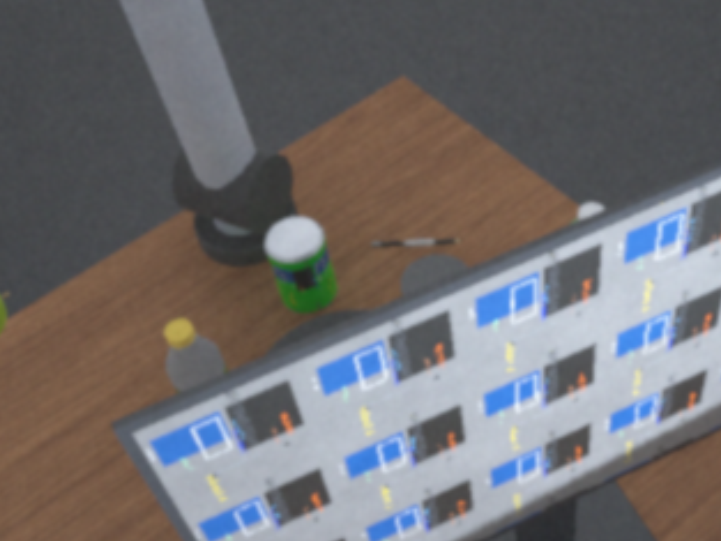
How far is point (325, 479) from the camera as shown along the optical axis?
76.8 cm

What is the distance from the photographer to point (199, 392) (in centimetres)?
64.3

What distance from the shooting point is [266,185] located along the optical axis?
135.6 cm

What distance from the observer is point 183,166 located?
1367 mm

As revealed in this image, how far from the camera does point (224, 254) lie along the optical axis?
1.403 meters

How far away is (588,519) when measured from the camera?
110.4cm

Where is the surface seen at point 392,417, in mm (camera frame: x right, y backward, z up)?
(23, -746, -106)

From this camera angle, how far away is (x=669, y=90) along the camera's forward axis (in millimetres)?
2838

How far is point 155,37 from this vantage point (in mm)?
1158

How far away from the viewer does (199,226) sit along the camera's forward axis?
1434mm
